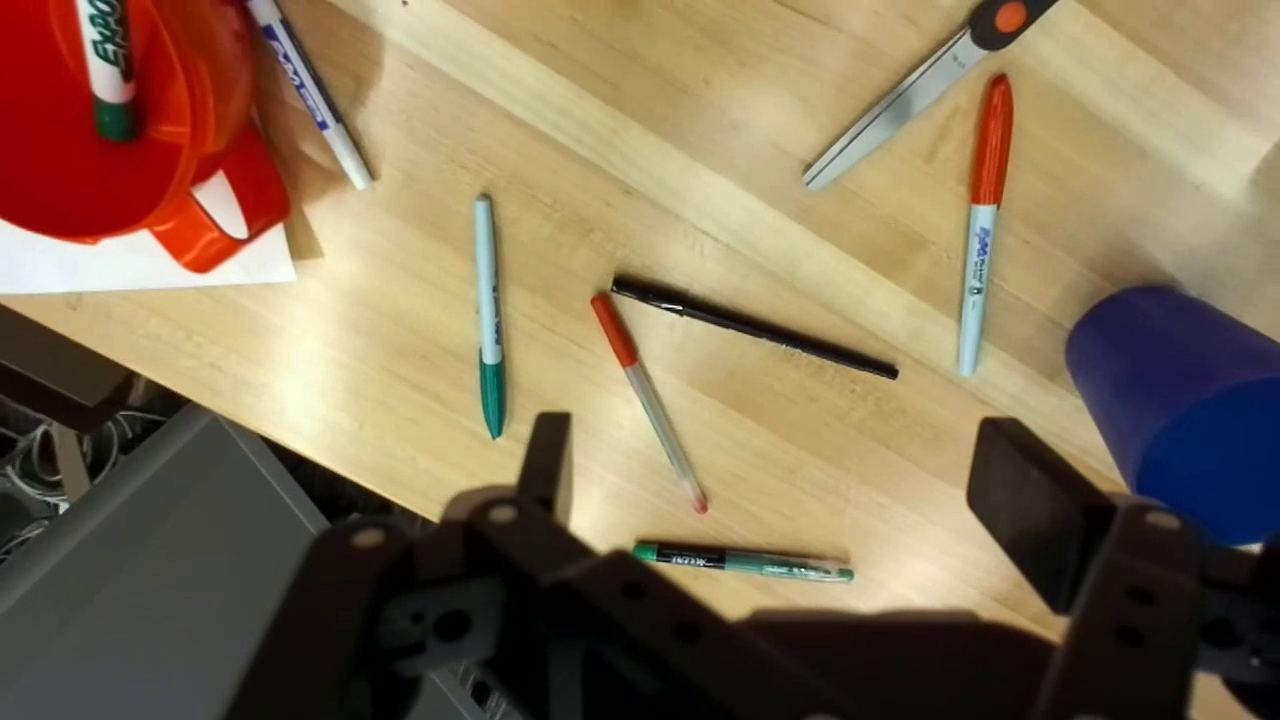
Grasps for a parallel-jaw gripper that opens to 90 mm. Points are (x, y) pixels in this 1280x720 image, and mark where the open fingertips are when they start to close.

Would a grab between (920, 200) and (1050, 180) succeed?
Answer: Yes

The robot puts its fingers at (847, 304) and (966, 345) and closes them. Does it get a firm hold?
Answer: No

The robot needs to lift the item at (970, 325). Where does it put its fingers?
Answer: [[940, 244], [1015, 221]]

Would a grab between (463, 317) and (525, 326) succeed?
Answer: Yes

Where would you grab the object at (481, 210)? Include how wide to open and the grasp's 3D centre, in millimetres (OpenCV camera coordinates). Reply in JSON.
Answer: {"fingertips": [[466, 321], [522, 326]], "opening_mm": 30, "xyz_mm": [-78, -20, 386]}

